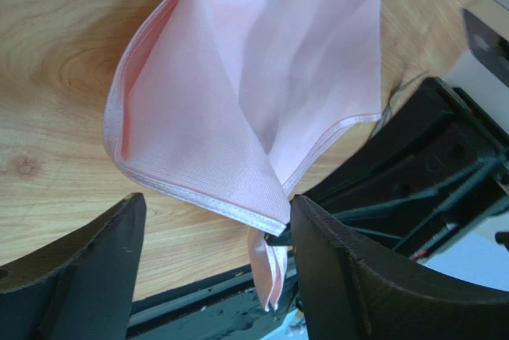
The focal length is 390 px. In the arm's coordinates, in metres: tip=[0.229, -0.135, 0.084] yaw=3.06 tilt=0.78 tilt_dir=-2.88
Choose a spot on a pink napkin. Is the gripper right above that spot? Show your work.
Pink napkin: at (246, 82)
Where the gripper would land: (183, 175)
Gap right in the picture ≈ 0.099 m
Gap up in the picture ≈ -0.011 m (measured in the arm's xy plane; from this camera angle, the point appears above the landing spot)
Picture right, in the arm's axes = (cos(yaw), sin(yaw)) = (cos(3.06), sin(3.06)) = (-0.997, 0.082)
Picture up, in the arm's axes = (-sin(yaw), cos(yaw)) = (-0.082, -0.997)
Move = gap right · picture right + gap up · picture up = 0.099 · (-0.997, 0.082) + (-0.011) · (-0.082, -0.997) = (-0.098, 0.019) m
Target = tip + move = (0.229, -0.135) + (-0.098, 0.019) = (0.131, -0.116) m
Length of the move = √((-0.098)² + 0.019²) = 0.100 m
Lined up (within 0.02 m)? 0.100 ≥ 0.02, so no
